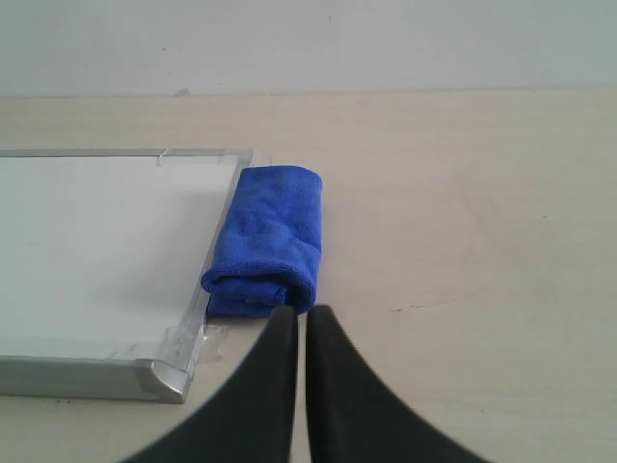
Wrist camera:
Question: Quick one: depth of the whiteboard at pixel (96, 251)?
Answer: 412 millimeters.

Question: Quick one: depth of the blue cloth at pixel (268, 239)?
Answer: 364 millimeters.

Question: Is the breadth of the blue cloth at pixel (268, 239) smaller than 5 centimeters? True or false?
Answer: False.

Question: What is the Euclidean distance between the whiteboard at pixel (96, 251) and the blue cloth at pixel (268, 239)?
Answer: 160 millimeters.

